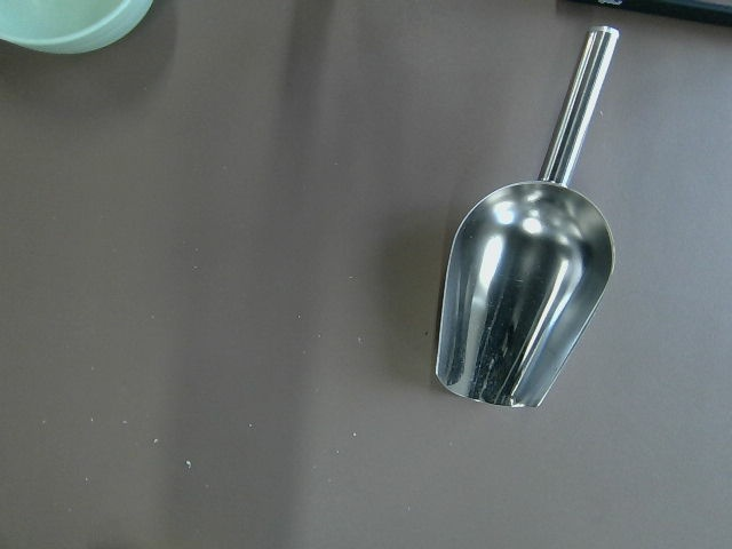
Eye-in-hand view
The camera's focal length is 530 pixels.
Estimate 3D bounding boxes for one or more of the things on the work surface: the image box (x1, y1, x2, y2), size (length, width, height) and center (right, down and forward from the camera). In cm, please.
1. metal scoop: [436, 26, 619, 407]; [22.8, 9.2, 5.6]; [10.6, -2.9, 32.9] cm

